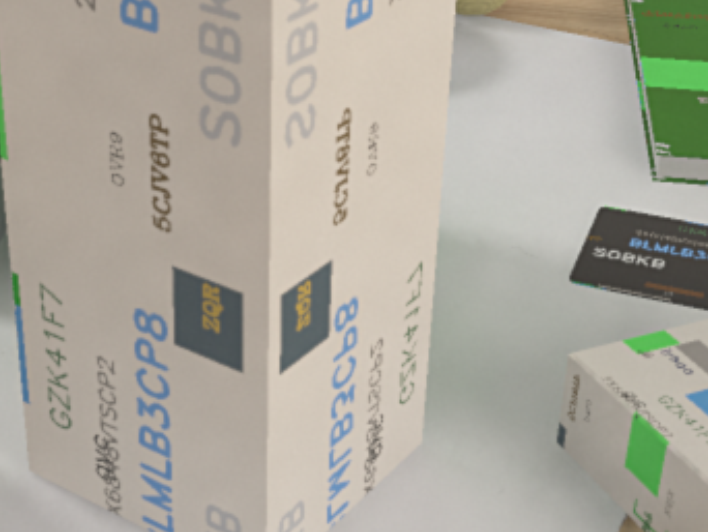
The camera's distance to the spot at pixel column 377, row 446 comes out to thirty-six centimetres.
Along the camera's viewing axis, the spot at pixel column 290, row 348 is thirty centimetres out.
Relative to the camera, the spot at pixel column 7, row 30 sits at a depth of thirty centimetres.
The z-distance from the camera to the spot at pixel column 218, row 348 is thirty-one centimetres.
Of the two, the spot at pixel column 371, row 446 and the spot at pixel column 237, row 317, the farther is the spot at pixel column 371, row 446.
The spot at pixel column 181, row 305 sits thirty-one centimetres from the camera.
